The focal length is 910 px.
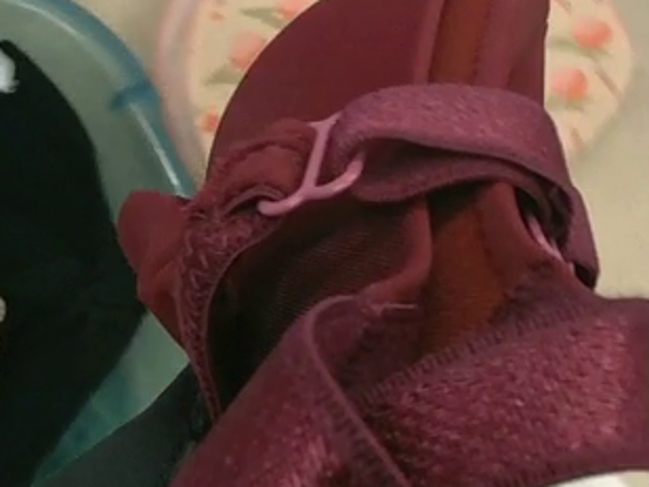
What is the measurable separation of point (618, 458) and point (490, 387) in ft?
0.038

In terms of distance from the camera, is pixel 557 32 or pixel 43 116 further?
pixel 557 32

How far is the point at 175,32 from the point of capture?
0.447 meters

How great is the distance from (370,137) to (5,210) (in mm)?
291

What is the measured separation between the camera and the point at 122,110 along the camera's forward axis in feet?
1.218

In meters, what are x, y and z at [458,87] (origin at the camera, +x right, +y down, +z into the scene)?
(0.015, -0.017, 0.098)

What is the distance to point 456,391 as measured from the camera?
0.074 m

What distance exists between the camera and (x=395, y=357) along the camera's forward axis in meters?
0.085

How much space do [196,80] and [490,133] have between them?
0.360m

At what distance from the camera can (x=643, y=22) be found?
0.656 metres

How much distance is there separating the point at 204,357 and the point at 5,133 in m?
0.287

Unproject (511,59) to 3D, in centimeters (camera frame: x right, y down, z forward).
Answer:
(2.3, -2.3, 11.0)

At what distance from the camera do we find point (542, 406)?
7.4 cm

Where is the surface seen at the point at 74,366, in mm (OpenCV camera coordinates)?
(-94, 46, 345)

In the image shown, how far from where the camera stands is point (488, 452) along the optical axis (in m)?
0.072

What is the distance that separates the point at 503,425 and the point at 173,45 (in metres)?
0.399

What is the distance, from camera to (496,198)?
9.3 cm

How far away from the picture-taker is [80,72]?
1.216 feet

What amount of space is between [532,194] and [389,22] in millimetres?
31
